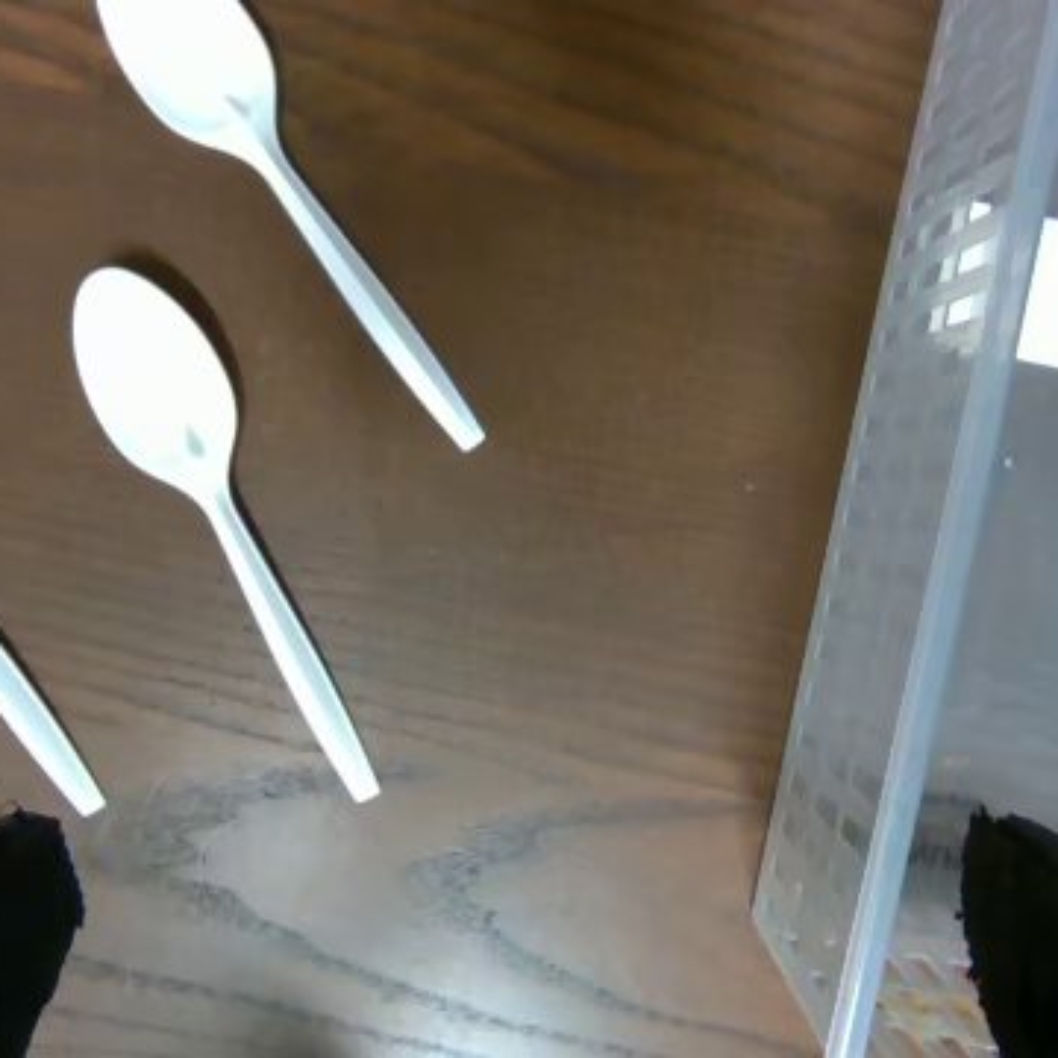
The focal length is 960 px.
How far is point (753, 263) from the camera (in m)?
0.289
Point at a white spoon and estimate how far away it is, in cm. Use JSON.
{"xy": [157, 383], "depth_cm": 26.8}
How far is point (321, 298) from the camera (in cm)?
27.7
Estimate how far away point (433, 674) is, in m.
0.287
